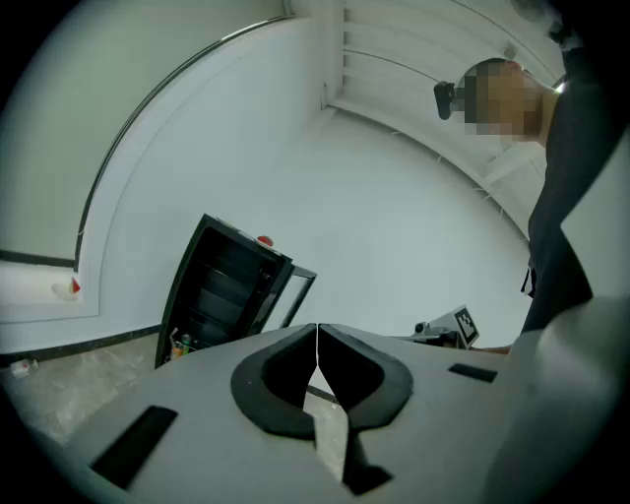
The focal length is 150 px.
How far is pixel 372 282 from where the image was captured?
1135mm

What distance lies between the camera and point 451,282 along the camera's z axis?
3.601ft

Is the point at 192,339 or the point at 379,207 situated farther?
the point at 379,207

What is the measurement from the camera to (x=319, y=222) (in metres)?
1.21

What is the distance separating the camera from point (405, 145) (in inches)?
50.99

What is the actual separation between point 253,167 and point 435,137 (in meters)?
1.83

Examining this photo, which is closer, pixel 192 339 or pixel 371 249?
pixel 192 339

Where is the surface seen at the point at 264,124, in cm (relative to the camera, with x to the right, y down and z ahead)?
(-37.9, -92.8, 86.0)

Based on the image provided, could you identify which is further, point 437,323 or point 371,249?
point 371,249

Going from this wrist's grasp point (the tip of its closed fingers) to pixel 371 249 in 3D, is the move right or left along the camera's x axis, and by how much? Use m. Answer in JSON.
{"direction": "right", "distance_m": 0.445}

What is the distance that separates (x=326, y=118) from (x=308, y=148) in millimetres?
499

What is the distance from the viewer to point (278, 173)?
1290 mm

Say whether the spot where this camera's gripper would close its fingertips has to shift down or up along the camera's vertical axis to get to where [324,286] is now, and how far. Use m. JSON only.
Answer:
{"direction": "down", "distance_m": 0.229}

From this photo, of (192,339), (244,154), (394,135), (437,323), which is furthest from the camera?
(394,135)

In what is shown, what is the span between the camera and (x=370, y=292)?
1.12m

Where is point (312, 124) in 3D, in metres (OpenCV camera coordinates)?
(-0.040, -1.386, 1.335)

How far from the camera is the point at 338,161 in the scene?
1.28 m

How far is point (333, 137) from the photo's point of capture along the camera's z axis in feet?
4.36

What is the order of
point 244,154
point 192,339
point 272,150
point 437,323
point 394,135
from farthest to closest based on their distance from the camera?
1. point 394,135
2. point 272,150
3. point 244,154
4. point 192,339
5. point 437,323

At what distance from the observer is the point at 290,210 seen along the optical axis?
1.24 metres

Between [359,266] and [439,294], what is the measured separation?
816 millimetres

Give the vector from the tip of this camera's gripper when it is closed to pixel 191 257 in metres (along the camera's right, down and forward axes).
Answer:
(-0.475, -0.030, 0.351)

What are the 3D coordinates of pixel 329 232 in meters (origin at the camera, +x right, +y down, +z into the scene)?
(0.106, -0.149, 1.197)

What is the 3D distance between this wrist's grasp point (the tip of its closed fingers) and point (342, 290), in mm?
1076

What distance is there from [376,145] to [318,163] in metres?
0.67

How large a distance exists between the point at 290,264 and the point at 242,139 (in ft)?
2.99

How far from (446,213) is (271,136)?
1759mm
